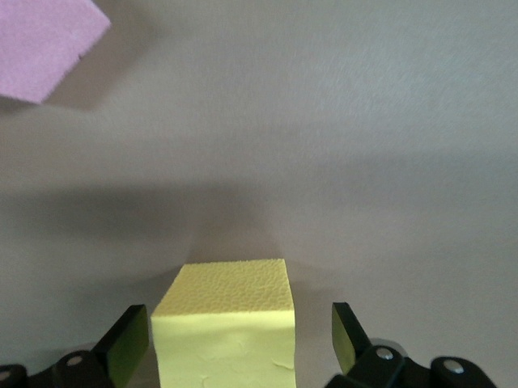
<question>If your gaze crosses the photo side to side and lands on the pink block at pixel column 45, row 34 later than the yellow block at pixel column 223, row 319, which edge is it heading toward, left or right?</question>
<answer>Left</answer>
<question>From the camera's view, the space between the yellow block at pixel column 223, row 319 and the pink block at pixel column 45, row 34 lies on which side of the pink block at pixel column 45, row 34, right or left?</question>
<answer>Right</answer>
<question>Treated as a south-up map, would the pink block at pixel column 45, row 34 lie to the north of the yellow block at pixel column 223, row 319?</question>
<answer>No</answer>
